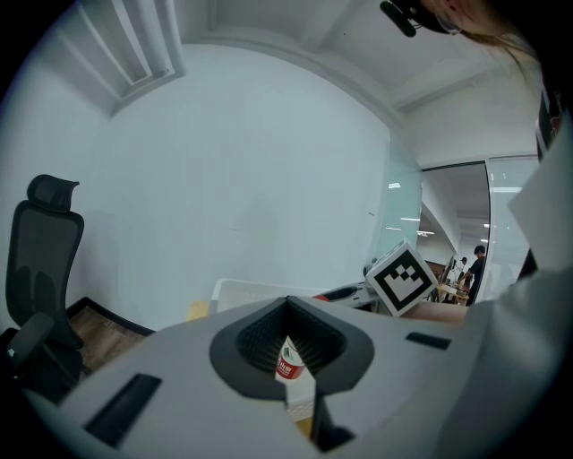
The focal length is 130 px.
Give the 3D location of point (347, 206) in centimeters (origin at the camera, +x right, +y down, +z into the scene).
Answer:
(48.3, -18.5, 100.4)

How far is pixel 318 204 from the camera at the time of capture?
0.915 metres

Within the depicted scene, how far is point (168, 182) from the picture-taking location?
59.9 centimetres

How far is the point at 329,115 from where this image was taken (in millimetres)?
869

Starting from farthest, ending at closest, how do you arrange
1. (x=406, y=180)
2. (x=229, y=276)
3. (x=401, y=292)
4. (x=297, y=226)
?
(x=406, y=180) → (x=297, y=226) → (x=229, y=276) → (x=401, y=292)

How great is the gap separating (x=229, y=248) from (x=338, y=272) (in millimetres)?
850

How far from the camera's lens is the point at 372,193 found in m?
1.084

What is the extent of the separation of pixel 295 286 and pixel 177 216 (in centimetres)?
87.8

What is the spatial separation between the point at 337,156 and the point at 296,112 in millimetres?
442

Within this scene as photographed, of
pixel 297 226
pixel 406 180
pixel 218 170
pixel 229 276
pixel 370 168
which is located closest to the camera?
pixel 218 170

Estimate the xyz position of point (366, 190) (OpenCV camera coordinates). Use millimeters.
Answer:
(701, -347, 1058)

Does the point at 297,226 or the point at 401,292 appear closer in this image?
the point at 401,292

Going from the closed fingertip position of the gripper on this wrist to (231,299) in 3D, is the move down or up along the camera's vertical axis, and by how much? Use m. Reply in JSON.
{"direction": "down", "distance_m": 0.109}

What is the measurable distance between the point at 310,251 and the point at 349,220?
1.366 feet

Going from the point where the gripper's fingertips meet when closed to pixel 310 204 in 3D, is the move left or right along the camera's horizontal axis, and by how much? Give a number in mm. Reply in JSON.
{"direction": "right", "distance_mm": 152}

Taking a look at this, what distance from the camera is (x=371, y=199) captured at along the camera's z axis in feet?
3.566

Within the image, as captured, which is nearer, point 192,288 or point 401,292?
point 401,292

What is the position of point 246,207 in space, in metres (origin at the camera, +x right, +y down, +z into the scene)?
(-0.233, -0.132, 0.763)

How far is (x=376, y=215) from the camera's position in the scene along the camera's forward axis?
112.9 cm

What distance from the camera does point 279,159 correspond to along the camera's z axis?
2.604 feet

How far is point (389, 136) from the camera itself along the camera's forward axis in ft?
3.462

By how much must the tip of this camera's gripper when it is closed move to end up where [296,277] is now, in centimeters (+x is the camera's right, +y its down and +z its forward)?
(6.4, 28.1, 80.9)

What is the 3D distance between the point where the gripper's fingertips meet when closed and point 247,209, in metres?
0.719

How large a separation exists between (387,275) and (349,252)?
40.66 inches

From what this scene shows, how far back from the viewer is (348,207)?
100.7 cm

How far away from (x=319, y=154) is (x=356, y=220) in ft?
1.972

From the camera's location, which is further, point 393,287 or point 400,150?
point 400,150
